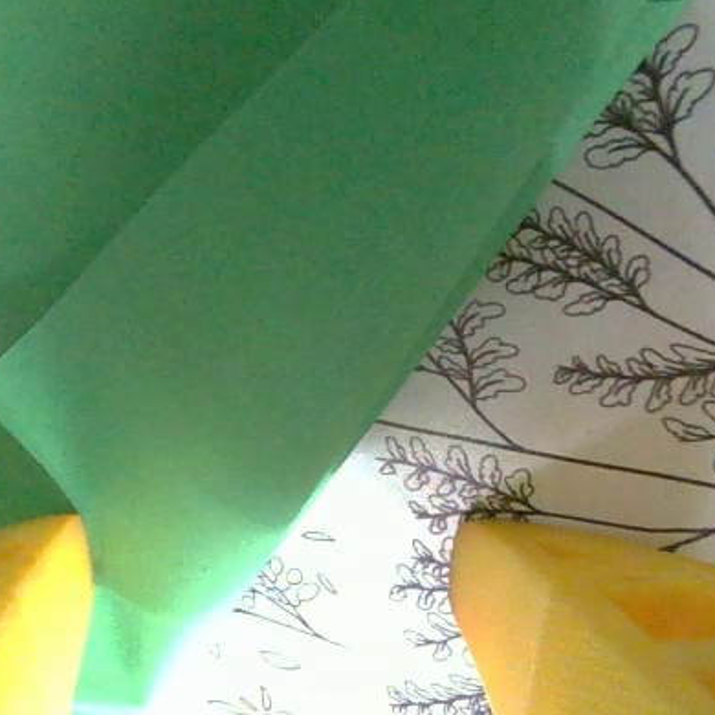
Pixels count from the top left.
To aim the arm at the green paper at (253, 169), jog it 0.4 cm left and 4.9 cm up.
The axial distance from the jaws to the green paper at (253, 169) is 0.6 cm.
